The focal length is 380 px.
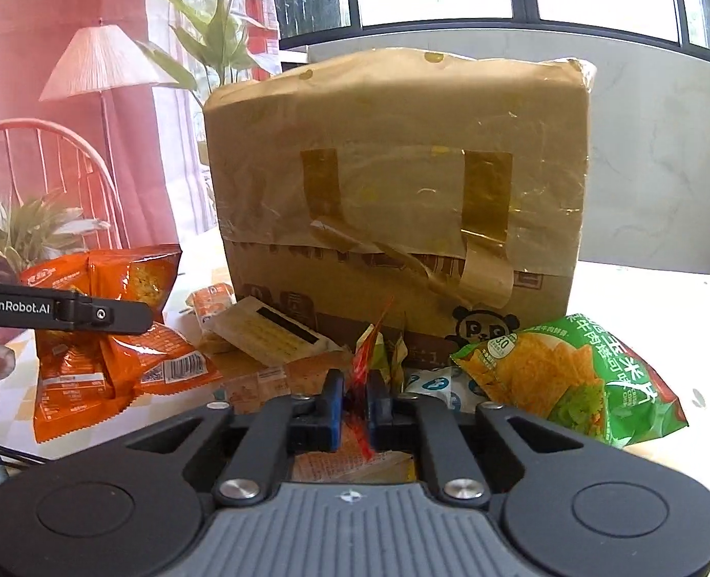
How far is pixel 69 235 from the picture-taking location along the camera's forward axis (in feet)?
1.573

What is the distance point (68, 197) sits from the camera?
0.465 metres

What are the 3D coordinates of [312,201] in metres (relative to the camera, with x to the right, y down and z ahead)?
(-0.030, -0.061, 0.264)

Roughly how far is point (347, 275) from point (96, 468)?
9.29 inches

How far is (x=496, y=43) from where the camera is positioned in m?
1.148

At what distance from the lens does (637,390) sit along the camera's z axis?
0.161 meters

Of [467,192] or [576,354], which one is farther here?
[467,192]

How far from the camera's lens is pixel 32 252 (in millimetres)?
423

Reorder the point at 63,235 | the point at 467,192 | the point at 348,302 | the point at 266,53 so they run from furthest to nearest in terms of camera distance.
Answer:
1. the point at 266,53
2. the point at 63,235
3. the point at 348,302
4. the point at 467,192

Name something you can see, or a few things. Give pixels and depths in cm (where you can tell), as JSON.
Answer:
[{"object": "green chip bag", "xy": [569, 377], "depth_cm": 17.8}, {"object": "red wire chair", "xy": [47, 167]}, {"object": "pale cracker pack", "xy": [272, 331], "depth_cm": 30.5}, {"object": "taped cardboard box", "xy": [395, 193], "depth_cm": 23.5}, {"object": "small orange packet", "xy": [211, 303]}, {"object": "thin red snack packet", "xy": [362, 357]}]

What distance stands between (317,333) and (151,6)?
2.198 feet

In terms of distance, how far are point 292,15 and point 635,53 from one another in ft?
5.078

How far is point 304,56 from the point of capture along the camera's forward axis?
1.387 meters

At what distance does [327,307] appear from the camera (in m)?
0.307

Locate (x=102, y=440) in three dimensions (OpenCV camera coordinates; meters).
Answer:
(-0.198, 0.119, 0.236)

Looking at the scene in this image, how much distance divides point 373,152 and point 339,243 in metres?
0.070

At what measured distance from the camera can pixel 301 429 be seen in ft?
0.294

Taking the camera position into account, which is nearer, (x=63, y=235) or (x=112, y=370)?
(x=112, y=370)
